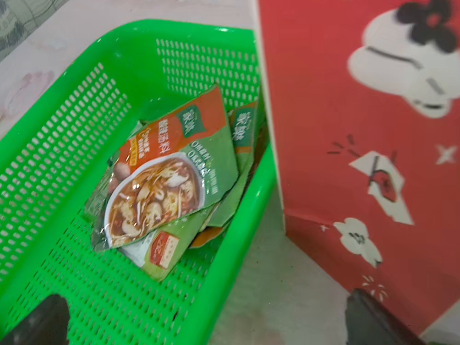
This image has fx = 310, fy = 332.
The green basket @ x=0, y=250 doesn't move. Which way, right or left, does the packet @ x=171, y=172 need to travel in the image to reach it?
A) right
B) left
B) left
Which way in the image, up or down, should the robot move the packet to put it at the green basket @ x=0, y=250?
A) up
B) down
B) down
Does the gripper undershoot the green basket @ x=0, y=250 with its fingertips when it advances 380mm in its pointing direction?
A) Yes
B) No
B) No
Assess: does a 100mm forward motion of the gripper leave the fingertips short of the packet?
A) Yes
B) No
A) Yes
